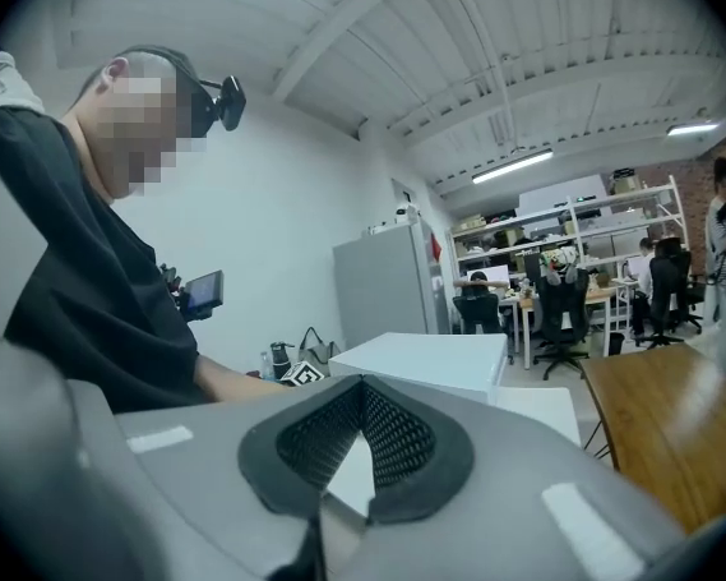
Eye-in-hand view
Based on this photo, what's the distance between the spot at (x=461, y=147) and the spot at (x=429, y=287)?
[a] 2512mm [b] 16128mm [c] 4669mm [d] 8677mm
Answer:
a
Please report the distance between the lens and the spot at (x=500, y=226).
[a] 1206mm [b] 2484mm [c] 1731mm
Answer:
b
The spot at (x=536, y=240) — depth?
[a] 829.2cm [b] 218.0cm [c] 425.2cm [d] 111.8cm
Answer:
b
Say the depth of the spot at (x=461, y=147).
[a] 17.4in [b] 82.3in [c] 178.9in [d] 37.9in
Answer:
b
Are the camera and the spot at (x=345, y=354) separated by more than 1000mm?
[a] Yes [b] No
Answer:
b
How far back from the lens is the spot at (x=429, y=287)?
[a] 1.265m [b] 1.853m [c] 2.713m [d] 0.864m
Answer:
d
